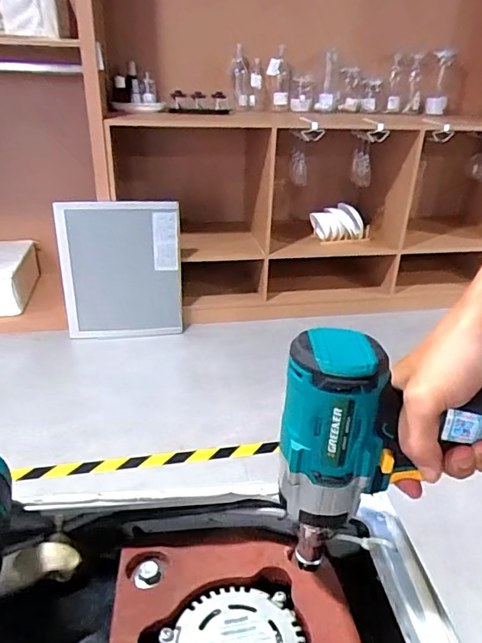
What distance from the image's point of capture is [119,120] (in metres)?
1.571

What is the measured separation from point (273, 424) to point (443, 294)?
1.433 metres

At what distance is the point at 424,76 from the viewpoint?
2.388m

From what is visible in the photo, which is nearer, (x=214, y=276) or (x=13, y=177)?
(x=13, y=177)

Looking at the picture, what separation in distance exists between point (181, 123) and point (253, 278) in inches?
28.38

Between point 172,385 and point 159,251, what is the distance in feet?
1.636

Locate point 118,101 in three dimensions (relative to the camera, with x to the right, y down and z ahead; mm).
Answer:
(-412, -739, 1643)

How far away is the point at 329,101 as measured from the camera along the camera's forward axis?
2.417 metres

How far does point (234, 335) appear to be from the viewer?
6.744ft

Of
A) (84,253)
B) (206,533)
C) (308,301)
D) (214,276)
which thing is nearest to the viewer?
(206,533)

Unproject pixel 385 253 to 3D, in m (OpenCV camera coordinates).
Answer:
(0.685, -0.325, 2.320)

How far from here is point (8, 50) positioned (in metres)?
1.342

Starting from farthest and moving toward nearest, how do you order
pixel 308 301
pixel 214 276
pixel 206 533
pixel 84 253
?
pixel 308 301 → pixel 214 276 → pixel 84 253 → pixel 206 533

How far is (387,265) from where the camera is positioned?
2.357 metres

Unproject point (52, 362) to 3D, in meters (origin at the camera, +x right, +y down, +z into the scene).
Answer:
(-0.630, 0.138, 1.631)

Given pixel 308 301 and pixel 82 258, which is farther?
pixel 308 301

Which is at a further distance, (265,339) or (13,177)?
(265,339)

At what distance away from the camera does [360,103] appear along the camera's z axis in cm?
238.4

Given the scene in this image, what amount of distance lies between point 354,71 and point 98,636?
2628mm

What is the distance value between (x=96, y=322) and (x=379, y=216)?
152.8 centimetres

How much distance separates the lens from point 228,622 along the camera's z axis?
307 mm

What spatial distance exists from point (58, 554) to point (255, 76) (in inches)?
83.99

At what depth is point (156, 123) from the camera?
163.1cm
